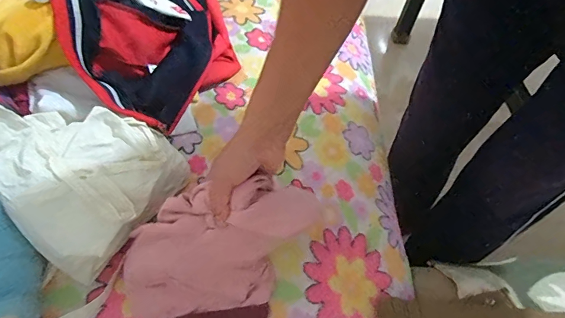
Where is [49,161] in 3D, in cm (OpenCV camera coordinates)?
(-27.6, 0.3, 46.6)

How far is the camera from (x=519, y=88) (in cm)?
57.0

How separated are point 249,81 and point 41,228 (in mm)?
412

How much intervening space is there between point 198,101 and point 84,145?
0.23m

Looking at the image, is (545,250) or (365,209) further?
(545,250)

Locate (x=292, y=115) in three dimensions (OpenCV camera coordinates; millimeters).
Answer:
(10, -46, 421)

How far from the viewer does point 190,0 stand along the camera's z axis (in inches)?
30.84

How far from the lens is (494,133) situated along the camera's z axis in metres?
0.61

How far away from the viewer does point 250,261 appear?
48.5cm

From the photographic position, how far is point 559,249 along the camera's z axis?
4.235 ft

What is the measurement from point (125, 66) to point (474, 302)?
580 mm

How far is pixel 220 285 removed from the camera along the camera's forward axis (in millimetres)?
491

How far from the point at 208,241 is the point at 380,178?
30.8 centimetres

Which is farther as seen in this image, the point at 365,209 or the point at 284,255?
the point at 365,209

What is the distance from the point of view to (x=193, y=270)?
1.572ft

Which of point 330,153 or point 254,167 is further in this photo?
point 330,153

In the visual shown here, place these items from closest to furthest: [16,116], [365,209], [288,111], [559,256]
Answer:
[288,111], [16,116], [365,209], [559,256]

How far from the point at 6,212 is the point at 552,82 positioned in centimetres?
69.5

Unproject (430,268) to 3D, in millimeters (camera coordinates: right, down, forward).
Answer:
(218, 162, 598)

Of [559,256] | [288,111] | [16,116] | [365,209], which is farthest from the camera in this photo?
[559,256]

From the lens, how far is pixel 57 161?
0.46 meters

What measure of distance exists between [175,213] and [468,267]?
425 mm

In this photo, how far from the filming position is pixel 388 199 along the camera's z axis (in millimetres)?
621
